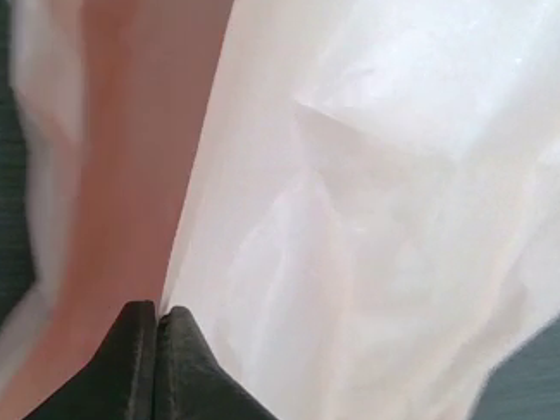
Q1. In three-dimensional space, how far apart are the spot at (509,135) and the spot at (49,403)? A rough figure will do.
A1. ~23 centimetres

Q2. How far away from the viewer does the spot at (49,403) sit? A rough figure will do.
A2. ~9 centimetres

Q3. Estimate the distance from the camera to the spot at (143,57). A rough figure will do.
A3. ~19 centimetres

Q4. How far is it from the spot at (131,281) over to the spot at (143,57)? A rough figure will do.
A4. ~6 centimetres

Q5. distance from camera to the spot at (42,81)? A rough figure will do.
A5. ~18 centimetres

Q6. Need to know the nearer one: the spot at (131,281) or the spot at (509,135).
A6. The spot at (131,281)

